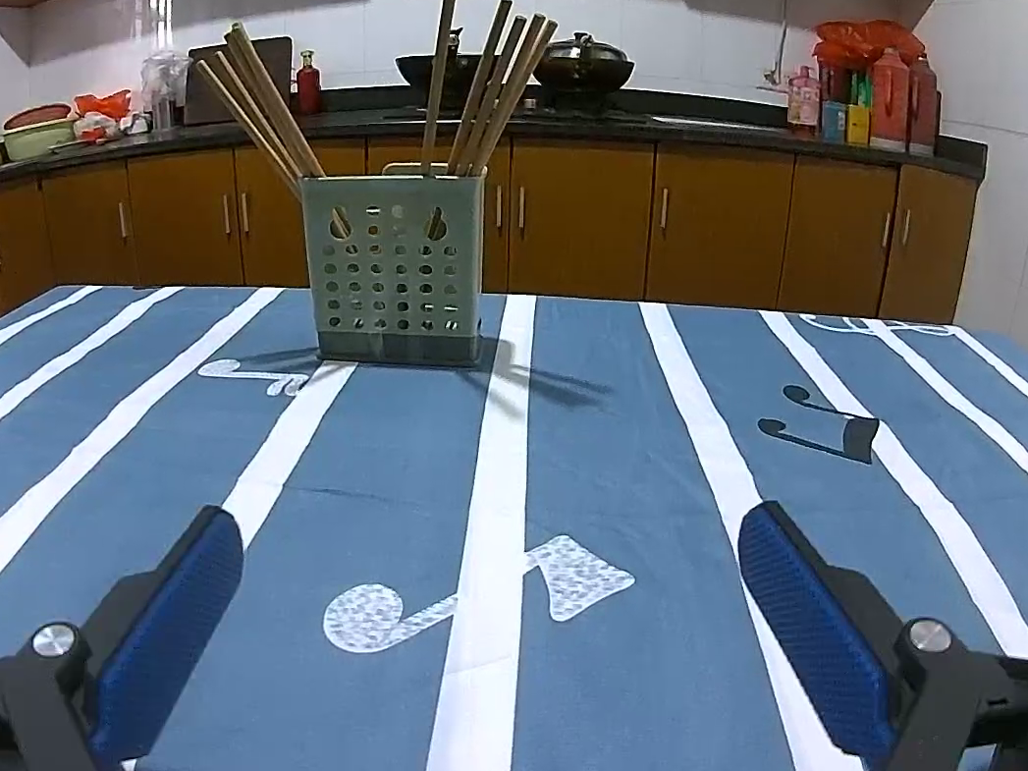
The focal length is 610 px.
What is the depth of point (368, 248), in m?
0.422
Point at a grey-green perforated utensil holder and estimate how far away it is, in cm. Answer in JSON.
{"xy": [394, 247], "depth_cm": 42.1}
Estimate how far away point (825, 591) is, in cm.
7.9
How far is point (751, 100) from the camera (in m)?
1.916
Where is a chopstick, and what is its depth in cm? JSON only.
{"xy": [541, 29], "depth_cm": 33.4}
